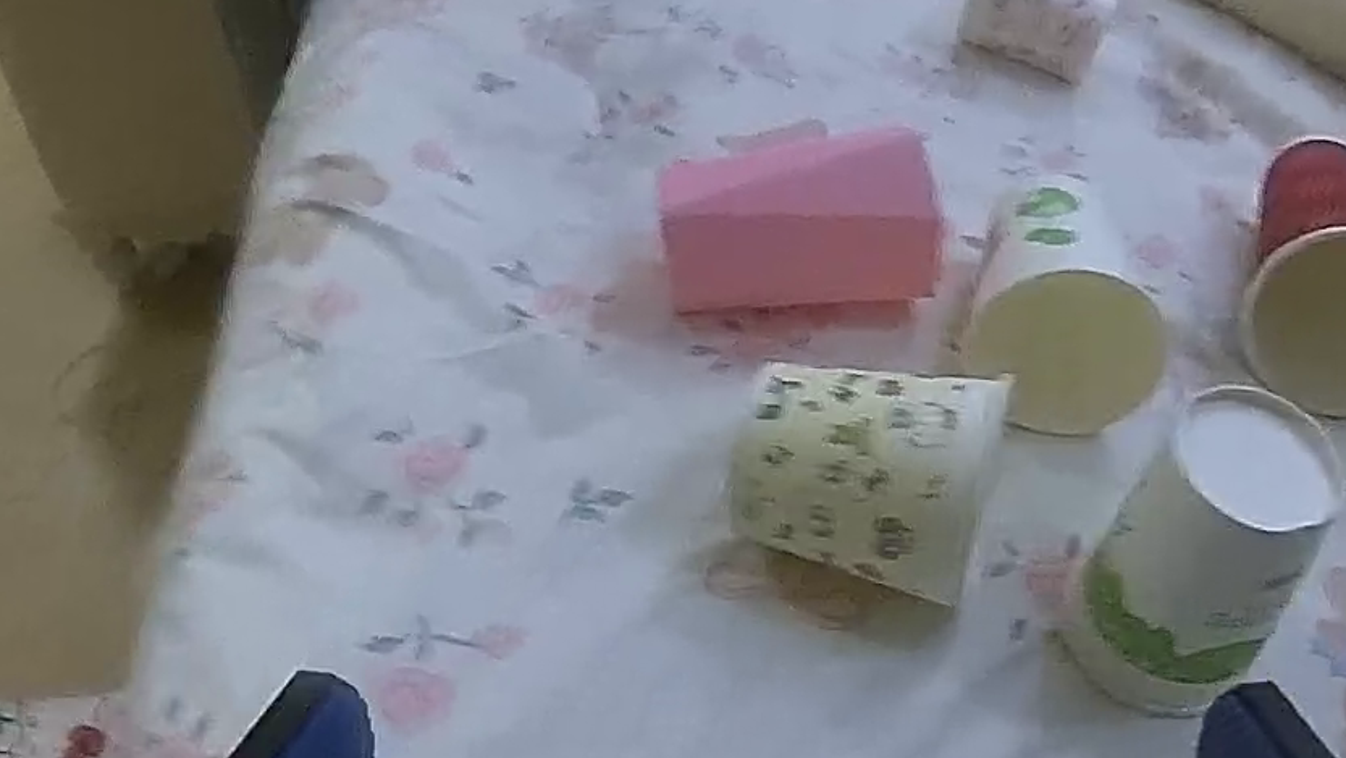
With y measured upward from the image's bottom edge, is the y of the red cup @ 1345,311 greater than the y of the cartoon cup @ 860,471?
yes
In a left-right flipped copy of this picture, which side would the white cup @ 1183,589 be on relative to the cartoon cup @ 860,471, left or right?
left
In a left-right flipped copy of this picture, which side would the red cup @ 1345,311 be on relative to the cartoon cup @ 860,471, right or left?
left
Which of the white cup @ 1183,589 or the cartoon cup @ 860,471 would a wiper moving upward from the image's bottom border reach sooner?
the white cup
